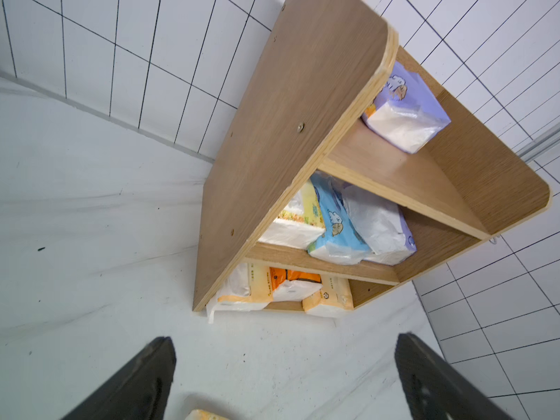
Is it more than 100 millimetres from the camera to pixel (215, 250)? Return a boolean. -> true
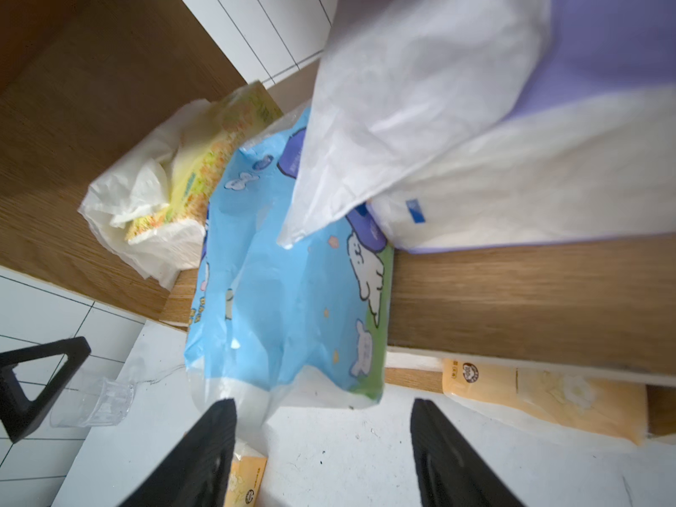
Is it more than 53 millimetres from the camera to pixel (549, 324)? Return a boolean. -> true
